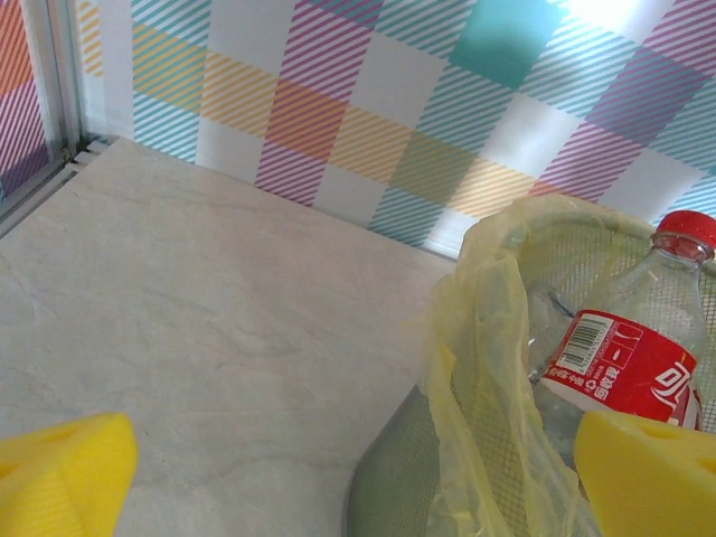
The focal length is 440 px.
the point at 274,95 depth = 21 in
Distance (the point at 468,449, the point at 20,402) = 14 in
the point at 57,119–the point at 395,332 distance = 20 in
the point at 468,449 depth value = 7 in
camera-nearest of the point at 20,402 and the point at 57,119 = the point at 20,402
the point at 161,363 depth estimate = 16 in
